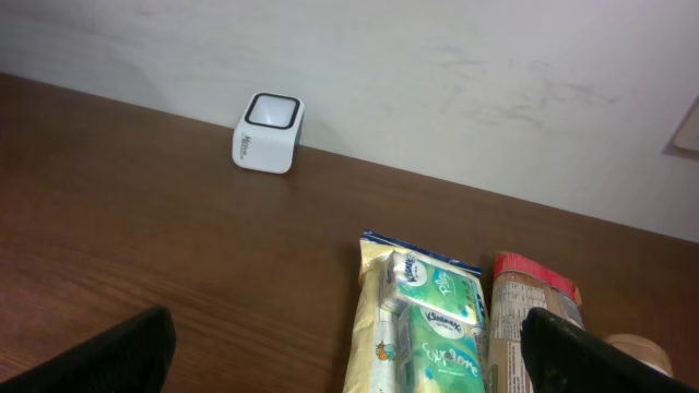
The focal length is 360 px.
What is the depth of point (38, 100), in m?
0.643
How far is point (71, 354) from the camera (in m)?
0.066
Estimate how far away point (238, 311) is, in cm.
30.5
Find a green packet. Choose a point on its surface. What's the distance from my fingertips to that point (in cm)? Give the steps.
Where the fingertips would meet: at (345, 325), depth ≈ 9.5 cm
Green packet: at (438, 353), depth ≈ 23.6 cm
Ahead = object depth - fingertip depth = 23.6 - 9.5 = 14.1 cm
Right of the fingertips ≈ 6.2 cm
Down from the fingertips ≈ 7.1 cm
Distance = √(ahead² + right² + down²) = √(14.1² + 6.2² + 7.1²) = 17.0 cm
